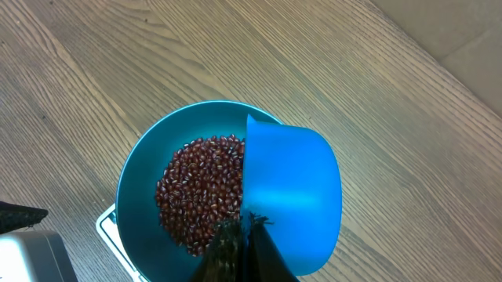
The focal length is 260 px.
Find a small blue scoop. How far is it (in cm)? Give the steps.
Location: (292, 173)
Edge pixels: (244, 193), (341, 200)
Size in pixels = √((341 - 244)² + (200 - 193)²) = 97 px
Actual size ≈ 4.0 cm
Distance = focal length × actual size / size in pixels = 260 × 4.0 / 97 = 10.7 cm
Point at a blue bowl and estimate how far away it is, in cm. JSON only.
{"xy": [208, 118], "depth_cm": 24.7}
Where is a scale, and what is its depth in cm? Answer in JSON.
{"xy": [107, 229], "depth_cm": 28.3}
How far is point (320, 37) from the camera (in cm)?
36.0
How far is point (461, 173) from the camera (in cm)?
32.8
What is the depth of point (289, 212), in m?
0.099
